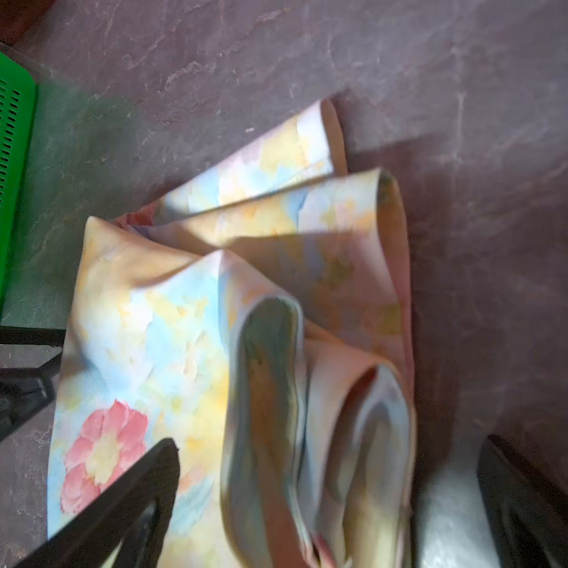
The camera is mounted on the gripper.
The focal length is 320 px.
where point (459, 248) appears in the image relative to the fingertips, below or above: above
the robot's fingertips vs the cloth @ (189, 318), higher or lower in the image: lower
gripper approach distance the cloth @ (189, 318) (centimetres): 5.7
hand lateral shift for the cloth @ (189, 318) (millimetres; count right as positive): -58
